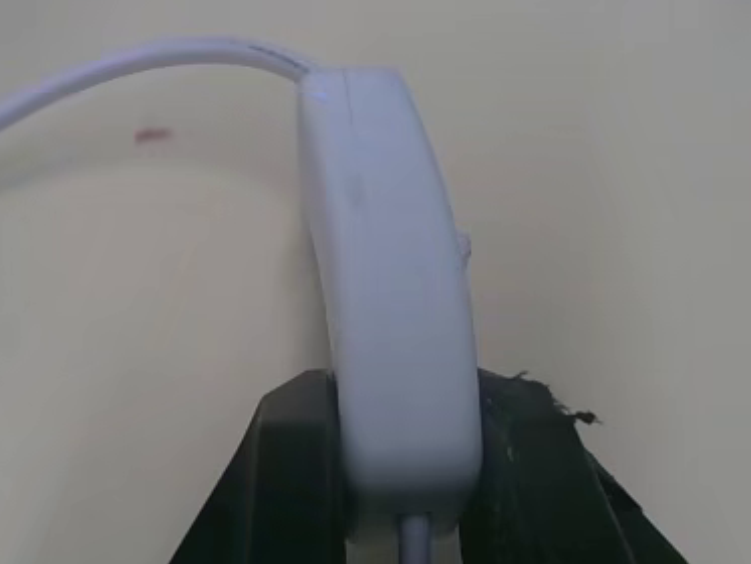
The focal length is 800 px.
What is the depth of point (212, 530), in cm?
7.0
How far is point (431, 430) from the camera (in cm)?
7.3
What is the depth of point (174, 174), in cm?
14.2
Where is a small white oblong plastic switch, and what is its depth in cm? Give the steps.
Position in the image: (391, 262)
Endpoints: (326, 309), (467, 287)
Size in pixels = sqrt((467 - 326)^2 + (309 - 287)^2) = 143 px
Real size: about 1.4 cm
Depth = focal length * real size / size in pixels = 800 * 1.4 / 143 = 7.8 cm
